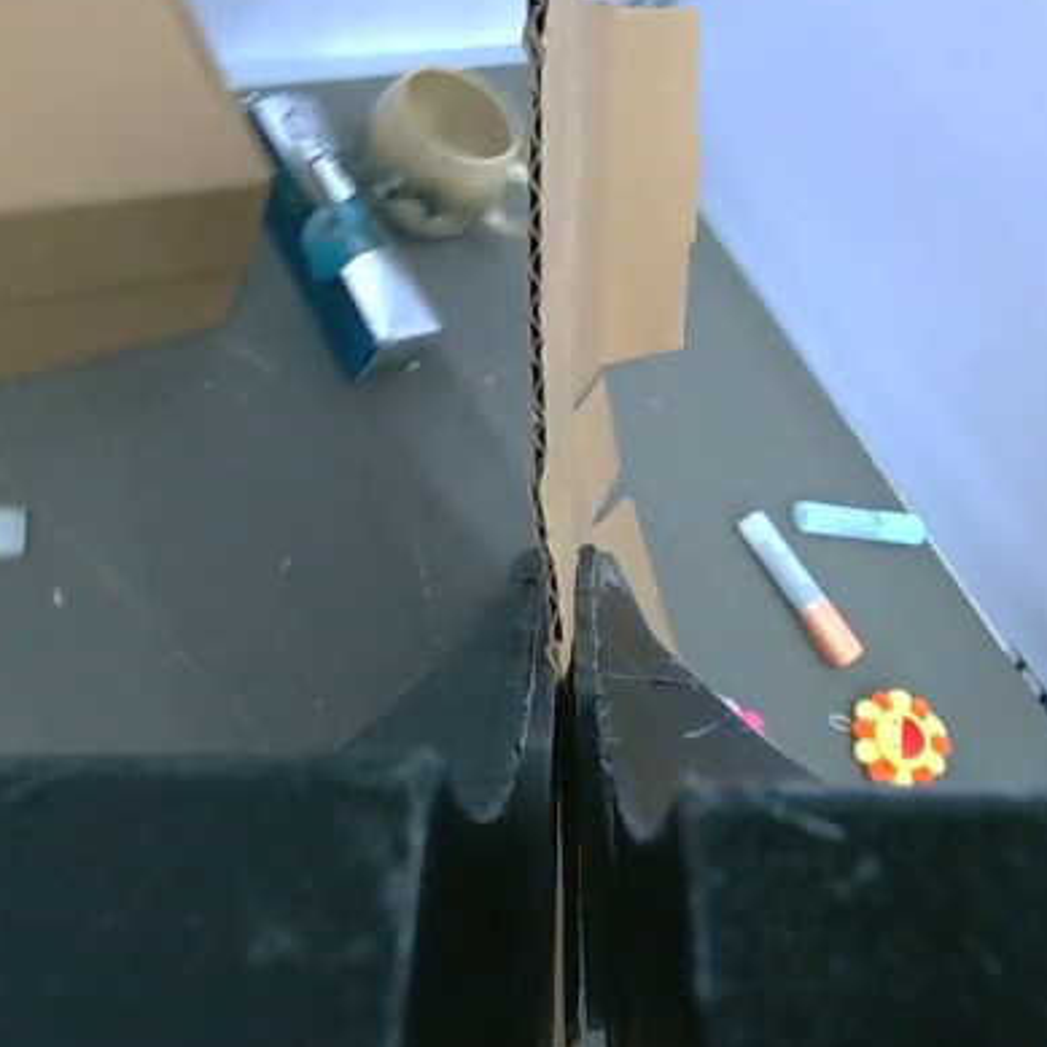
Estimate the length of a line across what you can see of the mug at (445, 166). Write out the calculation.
Physical size ≈ 10.6 cm
Endpoints: (445, 71), (445, 235)
Apparent size = 235 − 71 = 164 px
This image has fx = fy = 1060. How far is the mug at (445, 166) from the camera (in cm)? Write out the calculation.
Depth = focal length × physical size / apparent size = 1060 × 10.6 / 164 = 68.5 cm
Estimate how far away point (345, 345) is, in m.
0.638
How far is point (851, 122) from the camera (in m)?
0.838
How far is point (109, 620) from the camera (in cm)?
50.8
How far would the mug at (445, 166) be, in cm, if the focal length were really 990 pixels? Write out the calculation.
Depth = focal length × physical size / apparent size = 990 × 10.6 / 164 = 64.0 cm
